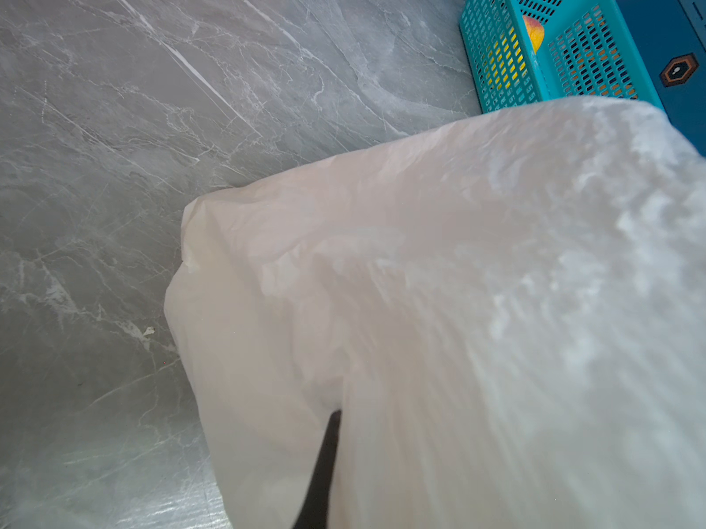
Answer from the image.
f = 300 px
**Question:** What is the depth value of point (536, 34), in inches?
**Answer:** 19in.

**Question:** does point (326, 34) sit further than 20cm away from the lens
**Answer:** Yes.

